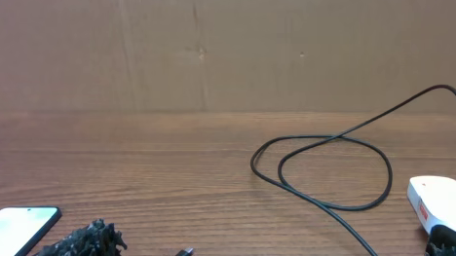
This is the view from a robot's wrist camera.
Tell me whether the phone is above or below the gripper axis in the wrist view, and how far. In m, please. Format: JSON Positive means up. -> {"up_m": -0.176}
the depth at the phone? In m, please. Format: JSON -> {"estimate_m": 0.328}
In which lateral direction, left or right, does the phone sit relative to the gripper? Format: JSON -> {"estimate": "left"}
